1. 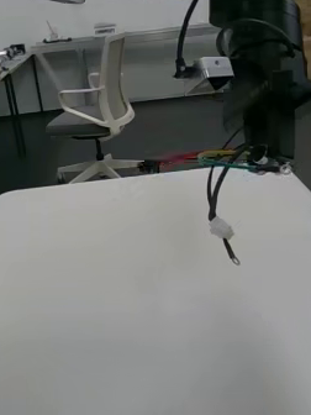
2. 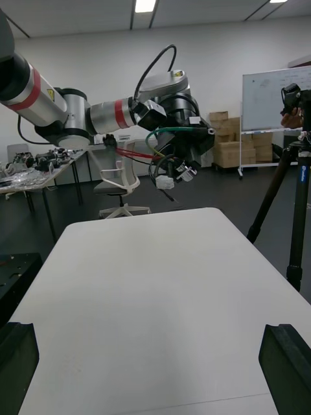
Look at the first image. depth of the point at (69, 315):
72.9 cm
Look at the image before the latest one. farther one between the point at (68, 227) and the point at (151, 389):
the point at (68, 227)
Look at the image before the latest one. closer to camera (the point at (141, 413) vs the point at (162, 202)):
the point at (141, 413)
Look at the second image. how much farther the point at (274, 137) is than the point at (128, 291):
435.3 cm
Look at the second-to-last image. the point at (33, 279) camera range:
82.7 cm
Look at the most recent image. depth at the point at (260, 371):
44.5 cm
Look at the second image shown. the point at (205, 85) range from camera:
468.9 cm
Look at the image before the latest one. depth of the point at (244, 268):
79.8 cm
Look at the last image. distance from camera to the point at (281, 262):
209.5 cm
